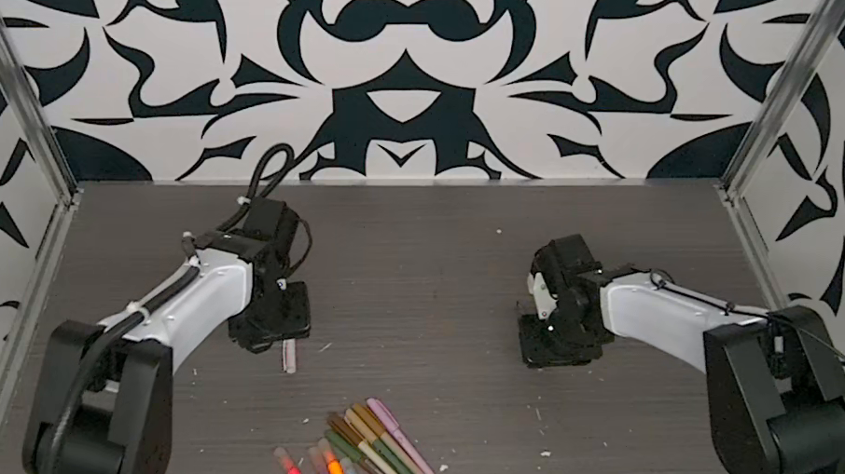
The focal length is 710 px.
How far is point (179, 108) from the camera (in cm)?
114.8
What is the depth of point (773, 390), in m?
0.537
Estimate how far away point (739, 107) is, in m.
1.150
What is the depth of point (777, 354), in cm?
58.3
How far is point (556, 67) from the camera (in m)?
1.107
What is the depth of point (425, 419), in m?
0.941
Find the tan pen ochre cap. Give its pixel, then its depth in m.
(356, 406), 0.955 m
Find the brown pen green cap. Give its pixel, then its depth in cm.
(349, 452), 91.5 cm
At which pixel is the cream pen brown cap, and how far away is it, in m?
(335, 420), 0.943 m
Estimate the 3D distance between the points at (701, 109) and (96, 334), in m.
1.030
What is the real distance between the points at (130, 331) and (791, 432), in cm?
50.7
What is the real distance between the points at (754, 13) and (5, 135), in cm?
114.0
